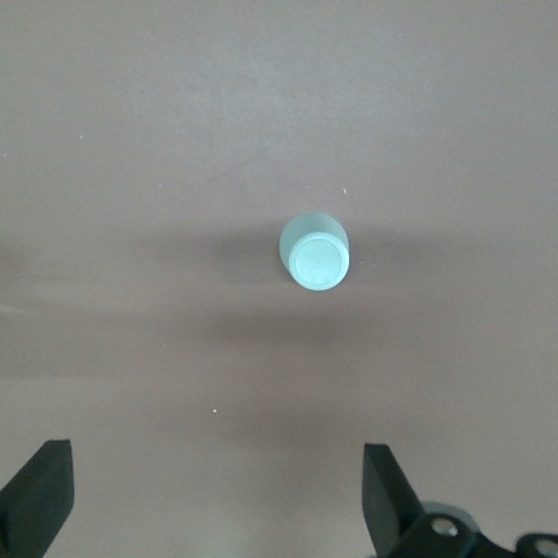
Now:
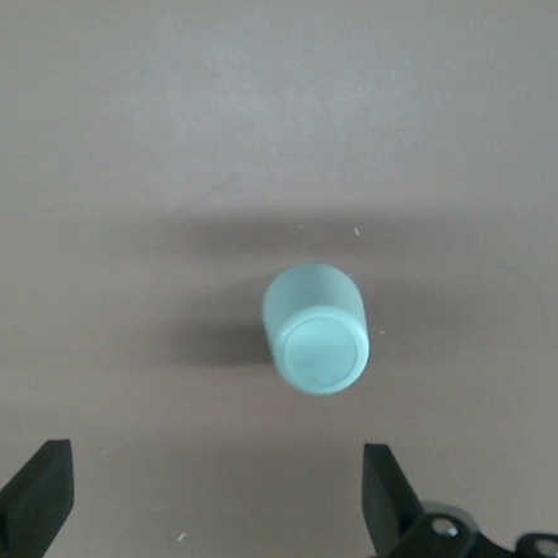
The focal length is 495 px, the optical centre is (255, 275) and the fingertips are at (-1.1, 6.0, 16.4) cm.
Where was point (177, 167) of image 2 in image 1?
[224, 143]
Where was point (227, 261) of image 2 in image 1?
[256, 208]
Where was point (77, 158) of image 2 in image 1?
[155, 135]
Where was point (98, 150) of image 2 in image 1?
[170, 131]
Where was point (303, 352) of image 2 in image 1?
[307, 261]
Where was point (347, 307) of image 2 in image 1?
[336, 235]
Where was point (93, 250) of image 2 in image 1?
[164, 199]
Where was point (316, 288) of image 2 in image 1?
[317, 223]
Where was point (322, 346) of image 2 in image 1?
[319, 258]
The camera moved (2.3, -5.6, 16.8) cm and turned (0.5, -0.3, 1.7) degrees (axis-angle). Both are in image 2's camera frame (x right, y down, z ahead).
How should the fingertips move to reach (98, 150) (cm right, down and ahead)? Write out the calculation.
Match in image 1: (170, 131)
Lens distortion: small
Without the rotation = (170, 131) rotated by (-0.5, 0.3, -1.7) degrees = (169, 138)
Shift in x = 169 − 98 = 71 px
Pixels from centre = 169 − 255 = -86 px
Depth = (focal length × move right − pixels from centre × move ahead) / shift = (495 × 2.3 − (-86) × 16.8) / 71 = (1138.5 − (-1444.8)) / 71 = 2583.3 / 71 = 36.4 cm
Right of the camera = (x − centre x) × depth / focal length = (98 − 255) × 36.4 / 495 = -11.5 cm
Down from the camera = (y − centre y) × depth / focal length = (150 − 275) × 36.4 / 495 = -9.2 cm
Offset = (right, down, depth) − fingertips = (-11.5, -9.2, 36.4) − (-1.1, 6.0, 16.4) = (-10.4, -15.2, 20.0) cm
Between the fingers? no
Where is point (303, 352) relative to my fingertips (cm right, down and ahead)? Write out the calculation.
Match in image 1: (307, 261)
Lens distortion: small
Without the rotation = (307, 261) rotated by (-0.5, 0.3, -1.7) degrees = (309, 264)
Shift in y = 264 − 352 = -88 px
Pixels from centre = 264 − 275 = -11 px
Depth = (focal length × move down − pixels from centre × move ahead) / shift = (495 × (-5.6) − (-11) × 16.8) / (-88) = (-2772 − (-184.8)) / (-88) = -2587.2 / (-88) = 29.4 cm
Right of the camera = (x − centre x) × depth / focal length = (303 − 255) × 29.4 / 495 = 2.9 cm
Down from the camera = (y − centre y) × depth / focal length = (352 − 275) × 29.4 / 495 = 4.6 cm
Offset = (right, down, depth) − fingertips = (2.9, 4.6, 29.4) − (-1.1, 6.0, 16.4) = (4.0, -1.4, 13.0) cm
Between the fingers? no
